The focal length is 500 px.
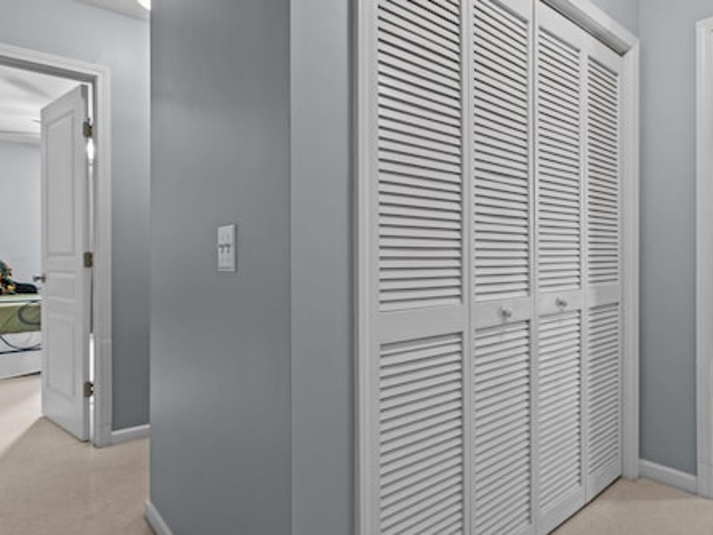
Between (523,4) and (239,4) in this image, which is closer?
(239,4)

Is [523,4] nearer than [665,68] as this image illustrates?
Yes

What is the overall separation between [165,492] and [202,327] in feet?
2.49

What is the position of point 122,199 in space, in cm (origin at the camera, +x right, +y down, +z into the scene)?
(-134, -40, 308)

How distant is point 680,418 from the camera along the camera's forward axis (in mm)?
2170

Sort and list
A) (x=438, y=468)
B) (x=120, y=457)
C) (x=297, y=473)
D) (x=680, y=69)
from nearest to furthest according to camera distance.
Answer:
1. (x=297, y=473)
2. (x=438, y=468)
3. (x=680, y=69)
4. (x=120, y=457)

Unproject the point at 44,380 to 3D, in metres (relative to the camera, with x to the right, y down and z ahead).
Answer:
(-2.01, 0.73, 3.55)

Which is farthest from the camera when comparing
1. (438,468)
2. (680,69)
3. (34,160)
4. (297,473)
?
(34,160)

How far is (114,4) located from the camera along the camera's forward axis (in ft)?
9.54

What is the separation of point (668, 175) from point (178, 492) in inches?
94.4

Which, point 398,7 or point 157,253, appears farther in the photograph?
point 157,253

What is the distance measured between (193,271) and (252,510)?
2.41 feet

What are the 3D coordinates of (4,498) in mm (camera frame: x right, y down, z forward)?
(-1528, 1010, 2425)

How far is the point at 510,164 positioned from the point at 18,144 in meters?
7.14

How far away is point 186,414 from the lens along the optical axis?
1716mm

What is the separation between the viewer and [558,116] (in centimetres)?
190

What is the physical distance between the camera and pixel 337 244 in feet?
3.98

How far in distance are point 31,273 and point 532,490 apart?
23.4 ft

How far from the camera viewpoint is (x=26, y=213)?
22.8ft

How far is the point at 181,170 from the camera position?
5.70 feet

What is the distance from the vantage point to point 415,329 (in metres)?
1.37

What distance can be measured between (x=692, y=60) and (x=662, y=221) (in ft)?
2.41

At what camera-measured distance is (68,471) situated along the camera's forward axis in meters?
2.67
